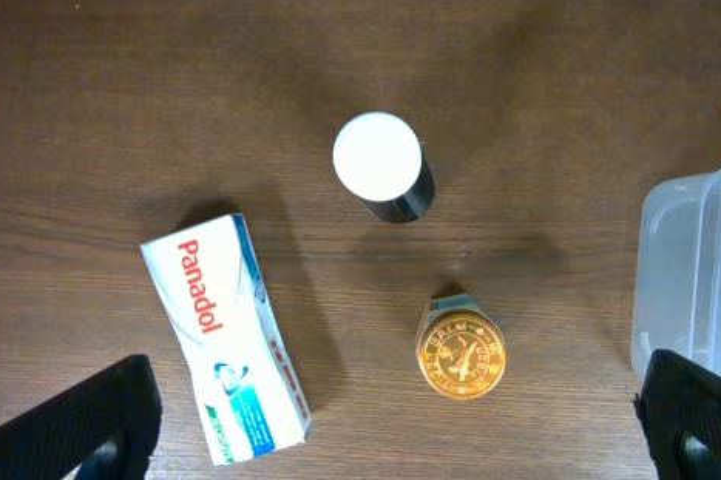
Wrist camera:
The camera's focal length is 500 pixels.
- By how much, and which way, is the white cap at (379, 164) off to the side of the gripper? [m]
- left by 0.008m
- need to line the fingers up with the Panadol box at (226, 334), which way, left or right?
[A] right
[B] left
- [B]
- on the wrist cam picture how far up or down is the white cap at (379, 164) from where the fingers aim
[m]
- up by 0.008m
- how far ahead of the gripper tips is the Panadol box at (226, 334) along its axis
[A] 0.123m
[B] 0.057m
- [A]
